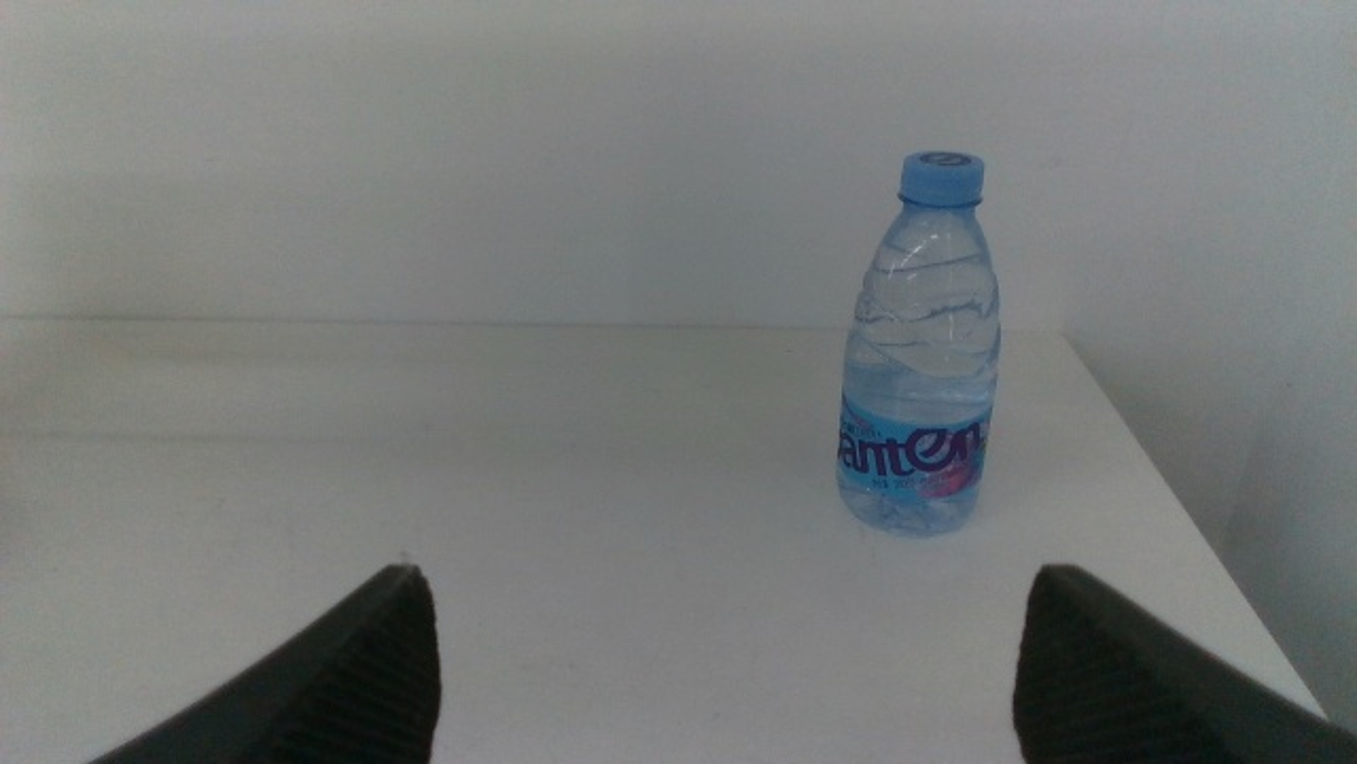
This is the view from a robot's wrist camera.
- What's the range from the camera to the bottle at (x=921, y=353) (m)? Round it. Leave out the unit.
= 0.40
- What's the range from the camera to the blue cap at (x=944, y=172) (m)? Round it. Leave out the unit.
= 0.38
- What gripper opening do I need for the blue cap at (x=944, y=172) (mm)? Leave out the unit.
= 31
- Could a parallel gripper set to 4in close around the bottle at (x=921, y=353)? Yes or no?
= Yes.
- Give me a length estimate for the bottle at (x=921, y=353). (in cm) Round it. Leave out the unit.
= 17
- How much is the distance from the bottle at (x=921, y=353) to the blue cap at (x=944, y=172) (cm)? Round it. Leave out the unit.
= 7
